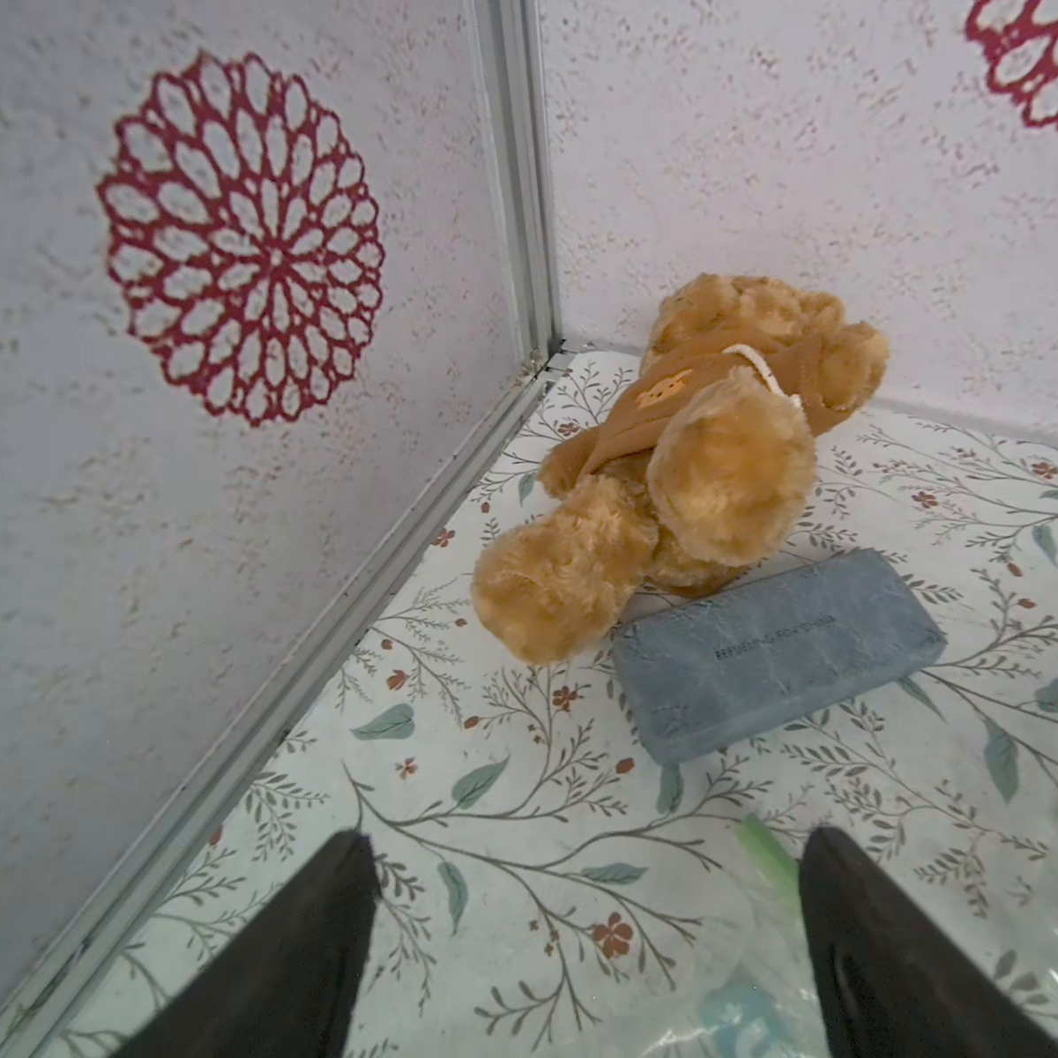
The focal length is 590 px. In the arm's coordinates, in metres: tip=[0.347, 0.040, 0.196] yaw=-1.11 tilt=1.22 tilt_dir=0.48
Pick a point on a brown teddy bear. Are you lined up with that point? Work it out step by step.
Brown teddy bear: pixel (681, 482)
Going straight down, the gripper lands at: (630, 1011)
Offset right in the picture ~ 0.027 m
Offset up in the picture ~ 0.126 m
Picture right, in the arm's axes = (cos(yaw), sin(yaw)) = (cos(-1.11), sin(-1.11)) = (0.445, -0.896)
Picture up, in the arm's axes = (-sin(yaw), cos(yaw)) = (0.896, 0.445)
Move = offset right * picture right + offset up * picture up = 0.027 * (0.445, -0.896) + 0.126 * (0.896, 0.445) = (0.125, 0.032) m
New position = tip + move = (0.347, 0.040) + (0.125, 0.032) = (0.472, 0.072) m
Length of the move = sqrt(0.125**2 + 0.032**2) = 0.129 m
Lined up (within 0.02 m)? 0.129 >= 0.02, so no
